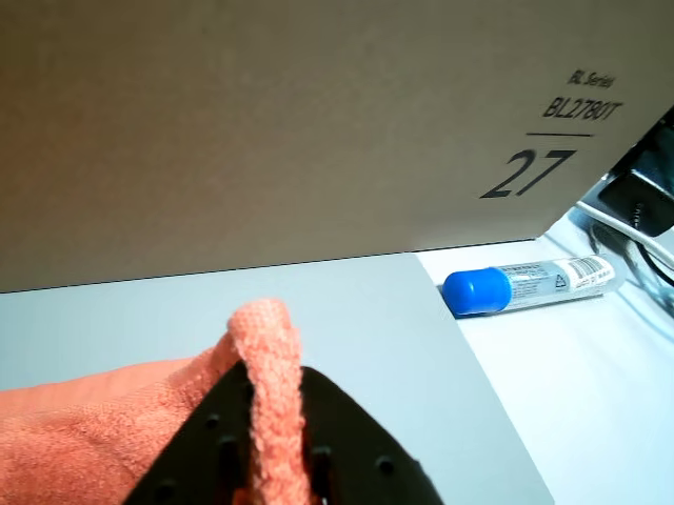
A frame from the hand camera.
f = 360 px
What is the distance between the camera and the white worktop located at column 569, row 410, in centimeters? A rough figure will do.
roughly 19cm

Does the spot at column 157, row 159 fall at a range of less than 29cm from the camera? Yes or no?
yes

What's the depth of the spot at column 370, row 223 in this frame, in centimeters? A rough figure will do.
roughly 20cm

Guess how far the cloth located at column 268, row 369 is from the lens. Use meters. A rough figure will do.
roughly 0.11m

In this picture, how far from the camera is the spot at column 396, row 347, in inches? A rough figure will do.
roughly 7in

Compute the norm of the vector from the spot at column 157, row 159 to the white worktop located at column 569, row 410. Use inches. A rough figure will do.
roughly 9in

